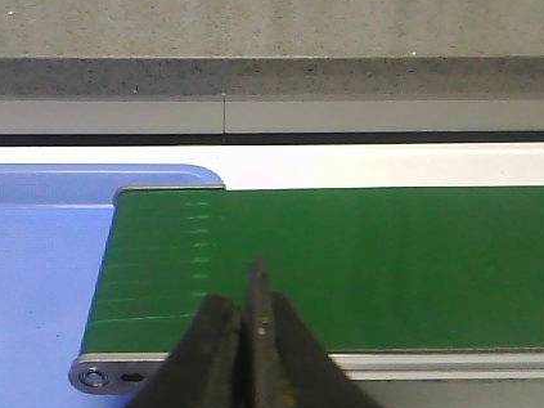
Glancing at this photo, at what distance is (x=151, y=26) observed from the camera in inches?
25.06

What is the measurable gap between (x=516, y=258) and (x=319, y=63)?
270 millimetres

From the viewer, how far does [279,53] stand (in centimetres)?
58.7

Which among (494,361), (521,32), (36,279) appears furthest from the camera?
(521,32)

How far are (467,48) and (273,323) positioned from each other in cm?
56.6

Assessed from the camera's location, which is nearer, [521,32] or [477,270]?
[477,270]

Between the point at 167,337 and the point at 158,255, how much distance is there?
0.227 ft

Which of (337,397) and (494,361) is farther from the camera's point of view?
(494,361)

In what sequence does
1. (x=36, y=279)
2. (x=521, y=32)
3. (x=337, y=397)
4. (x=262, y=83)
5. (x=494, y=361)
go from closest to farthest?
1. (x=337, y=397)
2. (x=494, y=361)
3. (x=36, y=279)
4. (x=262, y=83)
5. (x=521, y=32)

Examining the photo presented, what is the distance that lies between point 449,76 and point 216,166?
23.4 centimetres

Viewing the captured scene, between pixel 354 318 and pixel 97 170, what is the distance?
0.901ft

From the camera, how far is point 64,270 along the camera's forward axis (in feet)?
1.55

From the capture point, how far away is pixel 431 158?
24.22 inches

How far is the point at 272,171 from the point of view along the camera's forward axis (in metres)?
0.59

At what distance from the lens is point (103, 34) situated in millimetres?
615

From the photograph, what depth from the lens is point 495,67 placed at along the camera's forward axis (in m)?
0.59

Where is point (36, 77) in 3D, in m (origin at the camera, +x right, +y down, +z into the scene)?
(-0.219, -0.118, 0.578)

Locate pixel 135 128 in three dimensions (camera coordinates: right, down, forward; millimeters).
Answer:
(-136, -76, 621)

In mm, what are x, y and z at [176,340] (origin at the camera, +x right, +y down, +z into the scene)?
(-50, 72, 333)

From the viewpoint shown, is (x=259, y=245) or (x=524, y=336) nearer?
(x=524, y=336)

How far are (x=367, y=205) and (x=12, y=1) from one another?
1.589 feet

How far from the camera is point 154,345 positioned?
0.34 m

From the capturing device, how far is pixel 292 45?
60.4cm
